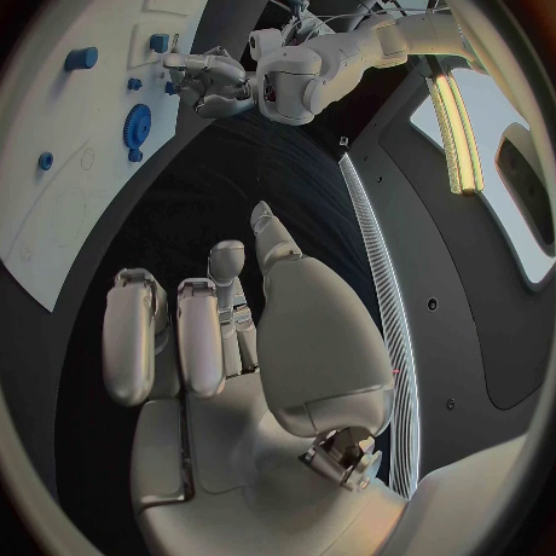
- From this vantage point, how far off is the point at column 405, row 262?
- around 1.27 metres
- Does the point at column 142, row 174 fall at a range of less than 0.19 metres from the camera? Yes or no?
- no
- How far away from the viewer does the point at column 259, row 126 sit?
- around 1.54 metres
